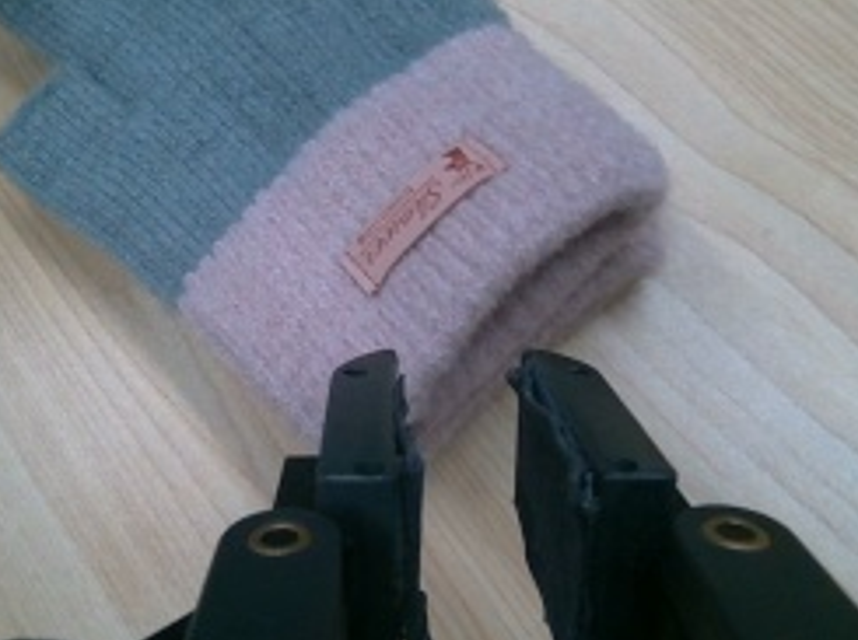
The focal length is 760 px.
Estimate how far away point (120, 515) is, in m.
0.160
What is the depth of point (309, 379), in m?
0.135
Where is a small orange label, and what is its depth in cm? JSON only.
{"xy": [471, 162], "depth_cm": 14.2}
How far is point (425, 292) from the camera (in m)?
0.138
